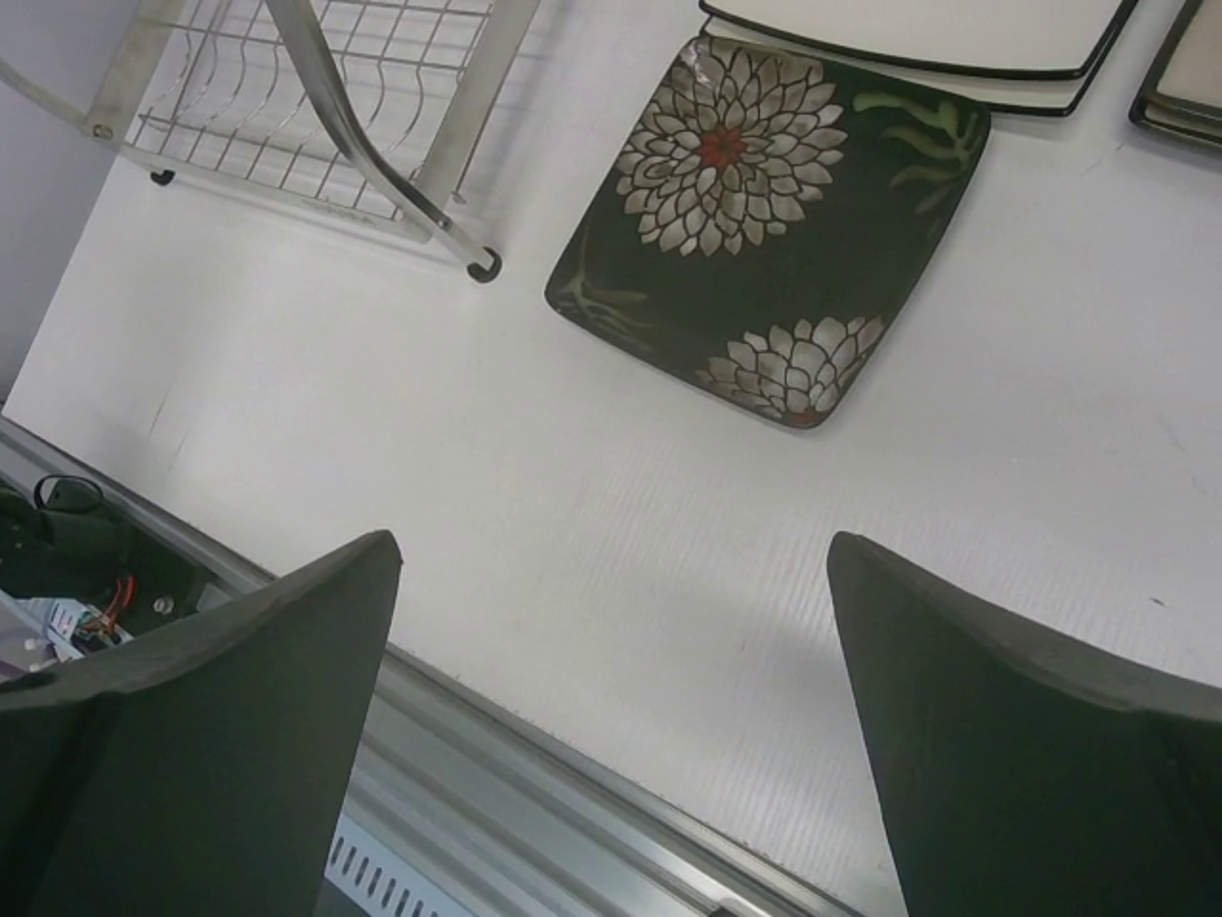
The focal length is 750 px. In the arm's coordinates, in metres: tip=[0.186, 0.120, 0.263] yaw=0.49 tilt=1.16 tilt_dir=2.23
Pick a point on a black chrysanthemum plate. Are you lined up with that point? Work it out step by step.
Black chrysanthemum plate: pixel (757, 237)
Spot straight below the gripper: (796, 615)
Gap right in the image ≈ -0.007 m
Gap up in the image ≈ 0.209 m
Image right, in the arm's axes = (cos(yaw), sin(yaw)) = (cos(0.49), sin(0.49)) = (0.882, 0.471)
Image up, in the arm's axes = (-sin(yaw), cos(yaw)) = (-0.471, 0.882)
Move = gap right × image right + gap up × image up = -0.007 × (0.882, 0.471) + 0.209 × (-0.471, 0.882) = (-0.105, 0.181) m
New position = tip + move = (0.186, 0.120) + (-0.105, 0.181) = (0.081, 0.301) m
Length of the move = √((-0.105)² + 0.181²) = 0.209 m
Lined up (within 0.02 m)? 0.209 ≥ 0.02, so no
